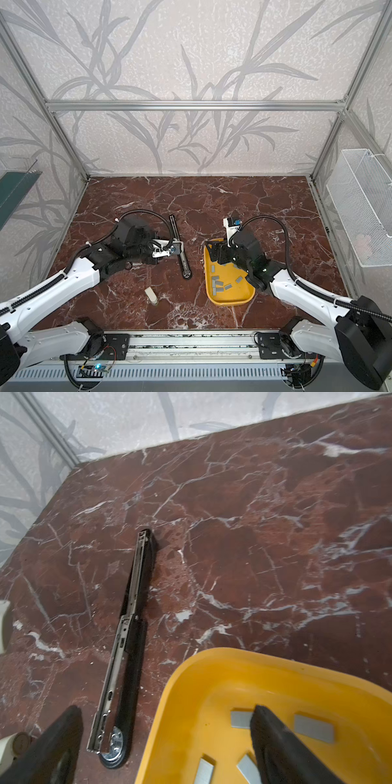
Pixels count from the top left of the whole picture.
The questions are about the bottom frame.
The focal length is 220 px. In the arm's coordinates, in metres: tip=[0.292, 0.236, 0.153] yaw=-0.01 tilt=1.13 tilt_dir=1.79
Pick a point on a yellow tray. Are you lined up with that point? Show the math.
Yellow tray: at (197, 674)
Spot straight below the gripper: (228, 734)
Error right in the picture ≈ -0.009 m
Error up in the picture ≈ 0.040 m
Picture right, in the arm's axes = (cos(yaw), sin(yaw)) = (cos(-0.01), sin(-0.01)) = (1.000, -0.010)
Picture up, in the arm's axes = (-sin(yaw), cos(yaw)) = (0.010, 1.000)
Move = error right × picture right + error up × picture up = -0.009 × (1.000, -0.010) + 0.040 × (0.010, 1.000) = (-0.009, 0.040) m
Target = tip + move = (0.292, 0.236) + (-0.009, 0.040) = (0.283, 0.276) m
Distance to move = √((-0.009)² + 0.040²) = 0.041 m
Lined up (within 0.02 m)? 0.041 ≥ 0.02, so no
